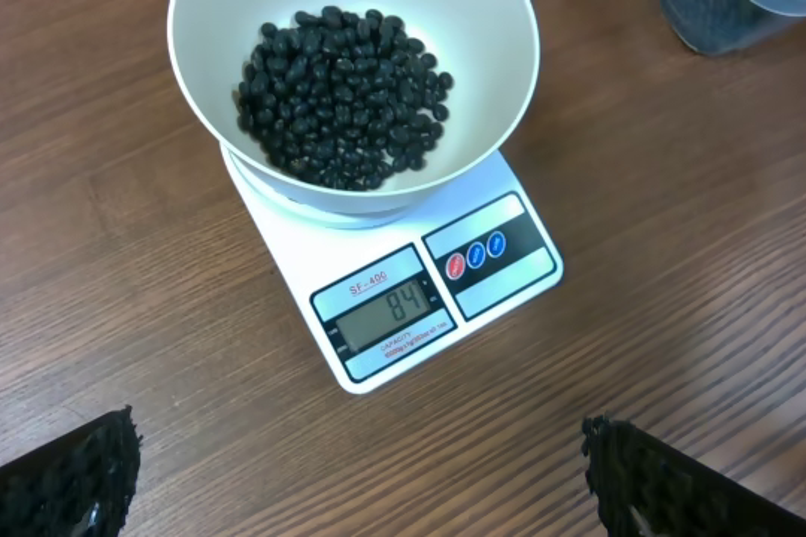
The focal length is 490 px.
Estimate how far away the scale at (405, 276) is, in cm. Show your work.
Actual size ≈ 15.0 cm
Opposite edges: (283, 275), (503, 159)
Size in the image = √((503 - 283)² + (275 - 159)²) = 249 px
Distance = focal length × actual size / size in the image = 490 × 15.0 / 249 = 29.5 cm
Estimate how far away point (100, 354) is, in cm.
26.9
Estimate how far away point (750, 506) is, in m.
0.063
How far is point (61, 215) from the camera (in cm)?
28.6
